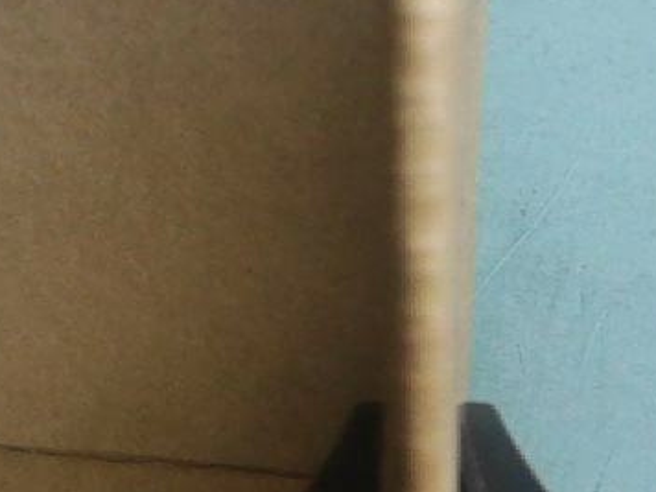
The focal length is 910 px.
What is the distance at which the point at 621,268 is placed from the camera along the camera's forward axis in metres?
0.344

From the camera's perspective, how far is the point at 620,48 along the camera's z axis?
364 millimetres

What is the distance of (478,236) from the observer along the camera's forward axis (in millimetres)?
349

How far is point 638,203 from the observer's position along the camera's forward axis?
350 millimetres

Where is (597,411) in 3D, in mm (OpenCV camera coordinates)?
(100, 62, 333)

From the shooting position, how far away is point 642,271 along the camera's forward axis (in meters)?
0.344

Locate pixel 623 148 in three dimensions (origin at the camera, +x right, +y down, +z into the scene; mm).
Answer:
(118, -39, 355)

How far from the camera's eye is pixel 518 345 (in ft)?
1.113

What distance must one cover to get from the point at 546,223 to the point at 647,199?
0.138 ft

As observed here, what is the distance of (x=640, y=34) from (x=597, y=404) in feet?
0.502

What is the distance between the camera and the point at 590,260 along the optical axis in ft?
1.133

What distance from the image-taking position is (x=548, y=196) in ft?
1.154

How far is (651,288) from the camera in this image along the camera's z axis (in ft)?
1.122

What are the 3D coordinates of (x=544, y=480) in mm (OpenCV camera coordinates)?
(79, 85, 328)
